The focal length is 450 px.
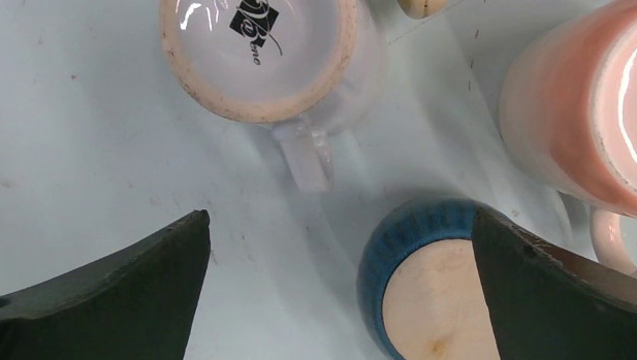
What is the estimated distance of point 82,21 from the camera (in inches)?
9.89

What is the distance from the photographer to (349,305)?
255 mm

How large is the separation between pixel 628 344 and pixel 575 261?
3.1 centimetres

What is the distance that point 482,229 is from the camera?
136 mm

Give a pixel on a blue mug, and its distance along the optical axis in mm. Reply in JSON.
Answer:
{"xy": [432, 303], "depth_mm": 183}

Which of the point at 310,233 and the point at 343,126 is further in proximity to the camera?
the point at 310,233

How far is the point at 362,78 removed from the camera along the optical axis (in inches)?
7.67

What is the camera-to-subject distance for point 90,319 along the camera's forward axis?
81 millimetres

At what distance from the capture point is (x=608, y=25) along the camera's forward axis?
141 millimetres

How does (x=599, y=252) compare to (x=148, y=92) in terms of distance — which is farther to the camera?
(x=148, y=92)

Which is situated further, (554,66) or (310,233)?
(310,233)

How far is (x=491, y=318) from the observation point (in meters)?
0.129

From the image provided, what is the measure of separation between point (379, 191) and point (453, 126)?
5.3 centimetres

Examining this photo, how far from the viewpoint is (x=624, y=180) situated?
0.465 feet

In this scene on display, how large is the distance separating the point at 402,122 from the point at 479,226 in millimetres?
106

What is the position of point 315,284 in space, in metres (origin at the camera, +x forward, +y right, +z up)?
(0.256, -0.001, -0.059)

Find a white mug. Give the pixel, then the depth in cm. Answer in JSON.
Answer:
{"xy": [261, 20], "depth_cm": 15.2}

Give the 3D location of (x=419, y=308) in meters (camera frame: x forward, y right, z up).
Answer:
(0.184, 0.042, -0.054)

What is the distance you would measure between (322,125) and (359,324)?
0.124 m
